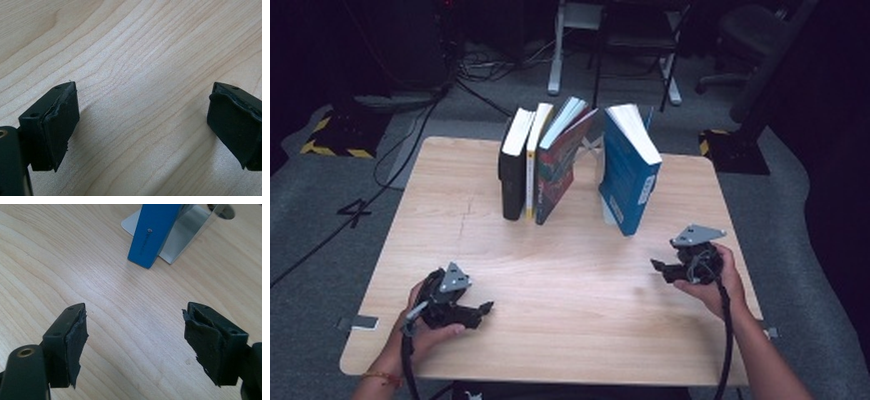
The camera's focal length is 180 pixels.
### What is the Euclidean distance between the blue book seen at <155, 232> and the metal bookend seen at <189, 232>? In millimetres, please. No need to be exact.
108 mm

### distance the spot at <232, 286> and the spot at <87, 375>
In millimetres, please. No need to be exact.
196 mm

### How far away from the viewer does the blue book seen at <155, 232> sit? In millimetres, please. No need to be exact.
161 mm

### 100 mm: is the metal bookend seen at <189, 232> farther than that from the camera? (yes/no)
yes

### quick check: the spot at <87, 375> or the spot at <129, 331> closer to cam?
the spot at <87, 375>

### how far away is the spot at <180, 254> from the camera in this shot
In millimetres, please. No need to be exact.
222 mm

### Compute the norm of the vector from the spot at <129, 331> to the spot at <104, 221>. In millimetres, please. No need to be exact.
144 mm

